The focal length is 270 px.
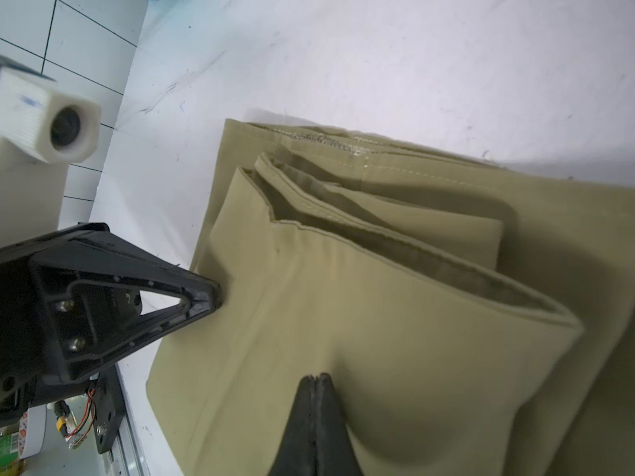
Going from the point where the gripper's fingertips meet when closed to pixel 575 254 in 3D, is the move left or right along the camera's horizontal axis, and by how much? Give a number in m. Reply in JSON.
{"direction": "right", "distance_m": 0.074}

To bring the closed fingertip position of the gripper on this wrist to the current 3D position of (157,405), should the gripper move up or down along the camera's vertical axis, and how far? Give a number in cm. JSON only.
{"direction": "down", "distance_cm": 5.5}

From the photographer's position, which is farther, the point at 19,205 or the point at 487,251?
the point at 19,205

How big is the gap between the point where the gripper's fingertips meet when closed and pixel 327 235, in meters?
0.053

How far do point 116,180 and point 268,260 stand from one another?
424 mm

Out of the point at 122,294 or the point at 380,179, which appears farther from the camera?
the point at 122,294

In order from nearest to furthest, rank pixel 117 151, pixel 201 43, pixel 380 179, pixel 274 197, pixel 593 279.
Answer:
pixel 593 279 < pixel 380 179 < pixel 274 197 < pixel 201 43 < pixel 117 151

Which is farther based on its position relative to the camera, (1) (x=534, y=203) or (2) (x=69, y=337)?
(2) (x=69, y=337)

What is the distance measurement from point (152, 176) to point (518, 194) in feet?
1.201

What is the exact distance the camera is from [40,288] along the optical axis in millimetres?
120

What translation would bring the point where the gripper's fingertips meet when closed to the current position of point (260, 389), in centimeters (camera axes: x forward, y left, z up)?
(2.9, 2.7, -1.5)

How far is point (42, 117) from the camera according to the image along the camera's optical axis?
10.9 centimetres

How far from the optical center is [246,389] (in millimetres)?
130

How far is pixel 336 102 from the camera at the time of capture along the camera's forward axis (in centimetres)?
15.5

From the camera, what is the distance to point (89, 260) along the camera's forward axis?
12.6cm

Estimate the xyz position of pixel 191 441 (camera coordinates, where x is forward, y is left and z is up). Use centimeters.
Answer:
(15.1, 7.1, -10.8)

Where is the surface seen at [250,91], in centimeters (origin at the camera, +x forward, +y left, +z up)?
(21.4, 5.4, 11.0)

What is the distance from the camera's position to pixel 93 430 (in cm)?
35.1

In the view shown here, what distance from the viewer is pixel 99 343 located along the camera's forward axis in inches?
5.43

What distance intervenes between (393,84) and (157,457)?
338mm

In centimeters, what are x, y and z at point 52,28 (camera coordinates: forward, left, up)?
(40.1, 40.3, 29.7)

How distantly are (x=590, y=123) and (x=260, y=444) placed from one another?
172 mm

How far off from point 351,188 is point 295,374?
81 mm

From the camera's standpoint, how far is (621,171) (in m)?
0.082

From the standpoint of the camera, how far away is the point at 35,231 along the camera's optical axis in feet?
0.452

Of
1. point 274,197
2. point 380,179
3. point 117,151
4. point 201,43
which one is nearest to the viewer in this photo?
point 380,179

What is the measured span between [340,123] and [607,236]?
11.9cm
